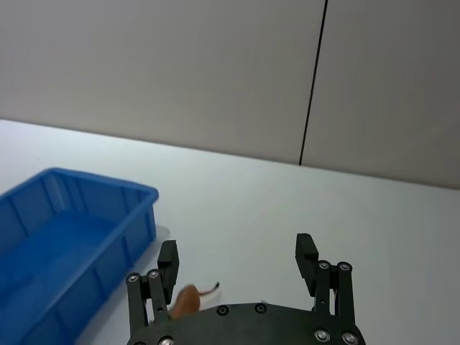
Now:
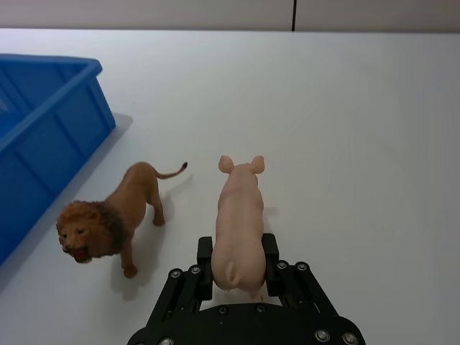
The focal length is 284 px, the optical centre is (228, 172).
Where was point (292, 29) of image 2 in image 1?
[300, 163]
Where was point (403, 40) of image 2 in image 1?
[387, 185]
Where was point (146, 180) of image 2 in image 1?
[193, 301]
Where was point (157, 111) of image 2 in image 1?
[191, 227]
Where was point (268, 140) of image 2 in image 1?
[282, 267]
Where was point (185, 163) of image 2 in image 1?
[218, 283]
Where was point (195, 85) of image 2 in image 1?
[222, 206]
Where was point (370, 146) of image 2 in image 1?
[364, 282]
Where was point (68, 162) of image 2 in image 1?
[121, 270]
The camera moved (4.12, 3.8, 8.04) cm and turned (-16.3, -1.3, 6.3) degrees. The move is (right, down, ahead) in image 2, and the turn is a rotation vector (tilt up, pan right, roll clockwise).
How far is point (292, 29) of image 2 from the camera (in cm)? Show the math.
In image 1: (300, 163)
Lens distortion: small
Corrected for the turn = (300, 163) rotated by (16.3, 1.3, -6.3) degrees = (305, 70)
Parallax in y = 70 − 29 = 41 px
Pixels from centre = 70 − 172 = -102 px
Depth = (focal length × move down − pixels from centre × move ahead) ÷ parallax = (284 × 3.8 − (-102) × 8.04) ÷ 41 = (1079.2 − (-820.08)) ÷ 41 = 1899.28 ÷ 41 = 46.3 cm
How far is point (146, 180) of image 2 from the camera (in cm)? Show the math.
In image 1: (193, 301)
Lens distortion: small
Corrected for the turn = (193, 301) rotated by (16.3, 1.3, -6.3) degrees = (211, 215)
Parallax in x = 211 − 146 = 65 px
Pixels from centre = 211 − 228 = -17 px
Depth = (focal length × move right − pixels from centre × move ahead) ÷ parallax = (284 × 4.12 − (-17) × 8.04) ÷ 65 = (1170.08 − (-136.68)) ÷ 65 = 1306.76 ÷ 65 = 20.1 cm
